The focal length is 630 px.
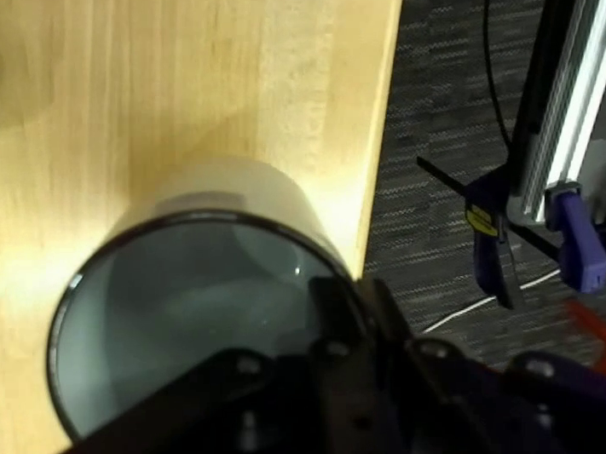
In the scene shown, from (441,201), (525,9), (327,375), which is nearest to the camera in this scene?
(327,375)

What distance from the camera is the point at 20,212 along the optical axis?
0.757 ft

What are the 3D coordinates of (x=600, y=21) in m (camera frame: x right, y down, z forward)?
(0.211, -0.146, 0.480)

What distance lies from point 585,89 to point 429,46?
793mm

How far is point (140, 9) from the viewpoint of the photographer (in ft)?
0.709

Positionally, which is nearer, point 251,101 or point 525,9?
point 251,101

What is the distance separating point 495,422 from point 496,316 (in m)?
1.526

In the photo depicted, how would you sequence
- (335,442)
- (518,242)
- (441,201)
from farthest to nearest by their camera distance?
(441,201) → (518,242) → (335,442)

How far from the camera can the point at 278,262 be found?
0.194 m

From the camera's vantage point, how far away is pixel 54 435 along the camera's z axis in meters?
0.272

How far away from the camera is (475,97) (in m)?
1.318

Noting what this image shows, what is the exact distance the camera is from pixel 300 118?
247 mm

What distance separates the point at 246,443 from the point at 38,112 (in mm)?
156

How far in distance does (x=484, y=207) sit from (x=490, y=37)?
2.502 feet

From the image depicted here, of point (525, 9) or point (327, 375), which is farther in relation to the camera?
point (525, 9)

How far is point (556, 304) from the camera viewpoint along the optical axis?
1.584 m

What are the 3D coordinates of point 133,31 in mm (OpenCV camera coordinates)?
(-60, -69, 218)

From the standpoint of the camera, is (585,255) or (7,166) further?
(585,255)

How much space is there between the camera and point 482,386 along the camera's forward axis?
0.371ft

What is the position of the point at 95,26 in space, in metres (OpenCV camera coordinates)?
(-0.072, -0.070, 0.214)

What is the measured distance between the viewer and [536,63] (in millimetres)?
528

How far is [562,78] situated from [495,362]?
1.228 metres

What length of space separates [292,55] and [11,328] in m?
0.158
